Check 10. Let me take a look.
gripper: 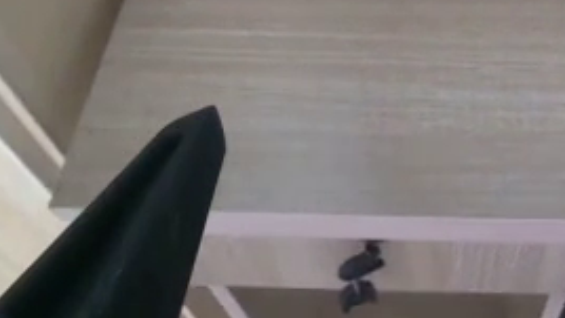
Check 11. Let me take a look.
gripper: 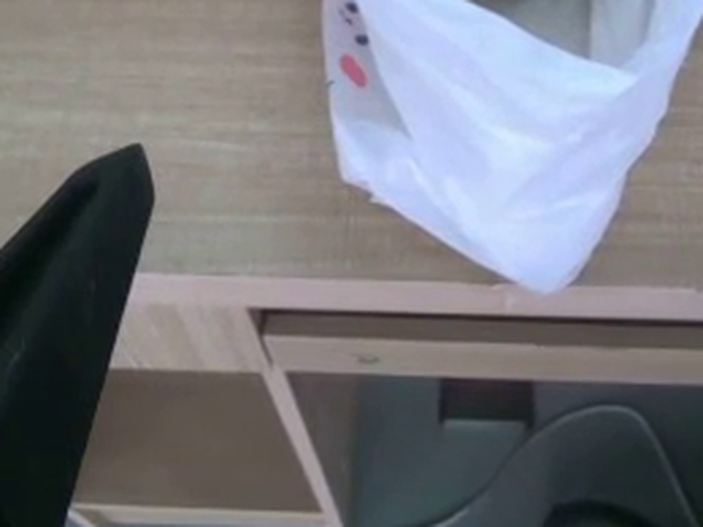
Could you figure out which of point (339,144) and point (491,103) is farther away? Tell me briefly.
Point (339,144) is deeper.
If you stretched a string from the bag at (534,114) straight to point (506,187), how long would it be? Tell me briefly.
Roughly 0.029 meters.
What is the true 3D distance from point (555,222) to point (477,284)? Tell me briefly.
Best guess: 0.059 meters.
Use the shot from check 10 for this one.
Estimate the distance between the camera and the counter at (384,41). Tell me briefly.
I'd estimate 0.415 meters.
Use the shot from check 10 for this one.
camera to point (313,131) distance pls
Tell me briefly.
Roughly 0.388 meters from the viewpoint.
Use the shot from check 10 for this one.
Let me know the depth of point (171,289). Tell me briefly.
The depth is 0.110 meters.
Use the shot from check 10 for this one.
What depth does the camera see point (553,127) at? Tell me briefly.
Close to 0.363 meters.
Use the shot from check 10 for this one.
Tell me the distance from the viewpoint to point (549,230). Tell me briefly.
About 0.341 meters from the camera.
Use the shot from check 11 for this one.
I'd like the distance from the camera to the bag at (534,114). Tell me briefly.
The camera is 0.265 meters from the bag at (534,114).
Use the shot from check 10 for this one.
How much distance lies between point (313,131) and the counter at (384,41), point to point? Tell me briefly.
They're about 0.076 meters apart.
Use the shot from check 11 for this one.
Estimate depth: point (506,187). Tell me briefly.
Roughly 0.286 meters from the viewpoint.
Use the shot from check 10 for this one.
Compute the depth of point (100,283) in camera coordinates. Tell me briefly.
0.092 meters, roughly.
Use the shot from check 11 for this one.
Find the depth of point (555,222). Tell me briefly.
The depth is 0.305 meters.
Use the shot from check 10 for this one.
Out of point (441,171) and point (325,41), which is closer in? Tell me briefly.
The nearer one is point (441,171).
